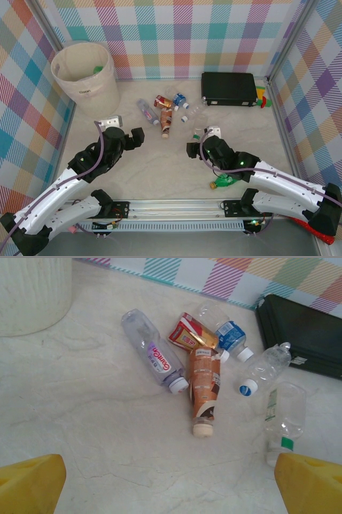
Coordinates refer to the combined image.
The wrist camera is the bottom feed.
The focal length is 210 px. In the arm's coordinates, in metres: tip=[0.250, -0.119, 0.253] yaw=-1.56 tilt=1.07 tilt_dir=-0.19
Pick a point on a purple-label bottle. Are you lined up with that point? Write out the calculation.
Purple-label bottle: pixel (155, 356)
Spot straight below the gripper: (110, 503)
Error right in the image ≈ 0.040 m
Error up in the image ≈ 0.221 m
Image right, in the arm's axes = (cos(yaw), sin(yaw)) = (cos(-1.56), sin(-1.56)) = (0.011, -1.000)
Image up, in the arm's axes = (-sin(yaw), cos(yaw)) = (1.000, 0.011)
Move = error right × image right + error up × image up = 0.040 × (0.011, -1.000) + 0.221 × (1.000, 0.011) = (0.221, -0.038) m
Target = tip + move = (0.250, -0.119) + (0.221, -0.038) = (0.471, -0.157) m
Distance to move = √(0.221² + (-0.038)²) = 0.224 m
Lined up (within 0.02 m)? 0.224 ≥ 0.02, so no
